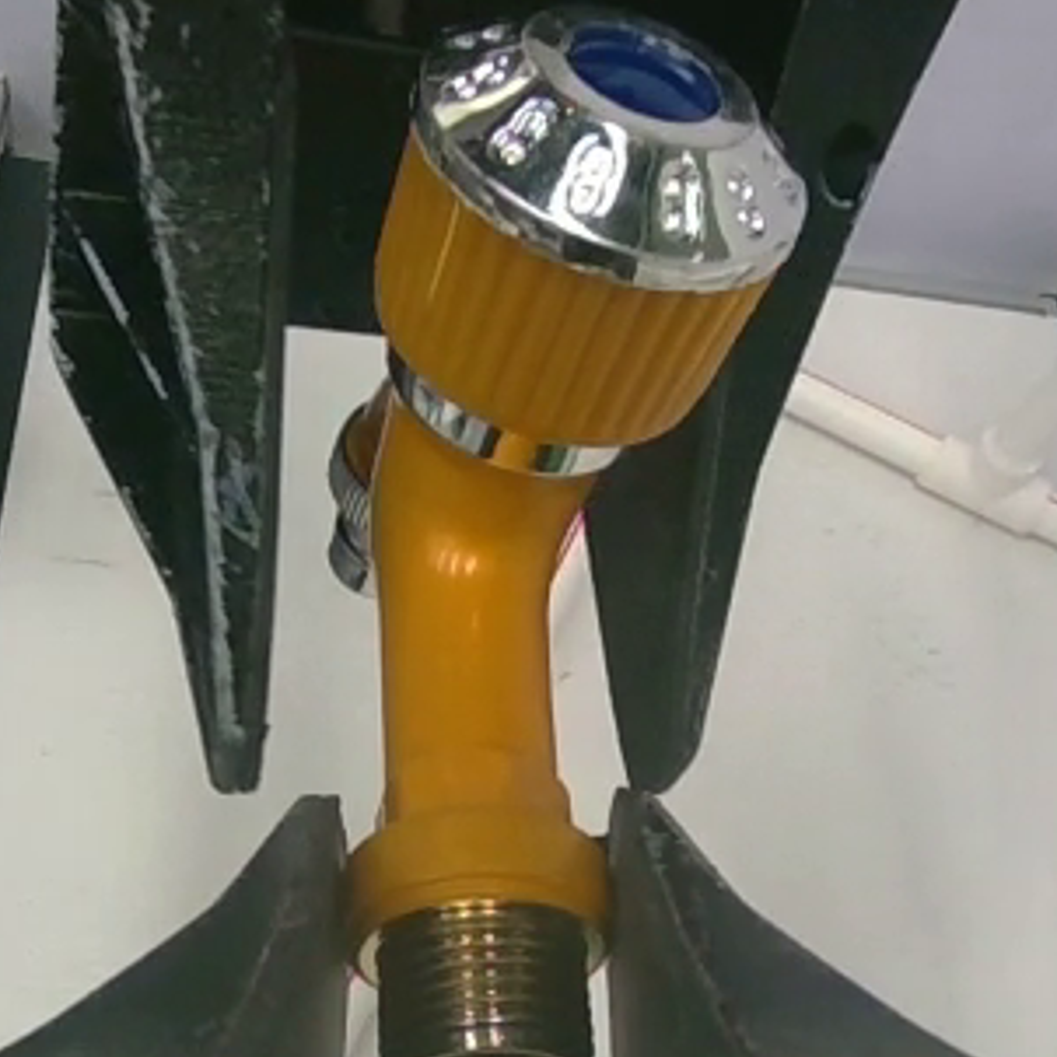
Question: From where this photo was taken, how far away is the chrome cap near 589,131? No need to be exact. Say it as you would aloud.
Answer: twelve centimetres

Question: Estimate the chrome cap near 589,131's real width, not how big it looks in the image. No need to be exact. Say it as you would aloud.
Answer: four centimetres

